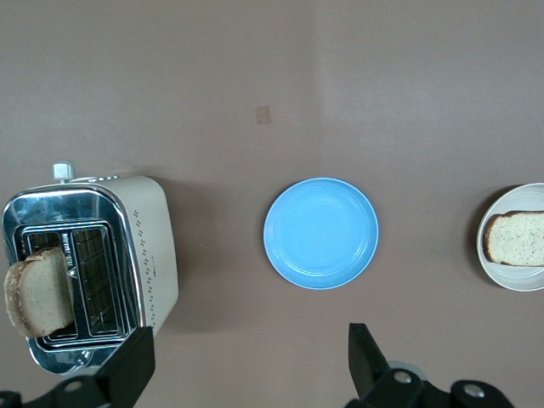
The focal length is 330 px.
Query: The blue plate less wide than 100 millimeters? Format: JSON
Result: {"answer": false}
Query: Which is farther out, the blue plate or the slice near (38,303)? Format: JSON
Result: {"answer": "blue plate"}
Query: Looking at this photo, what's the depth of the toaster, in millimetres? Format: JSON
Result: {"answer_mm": 394}
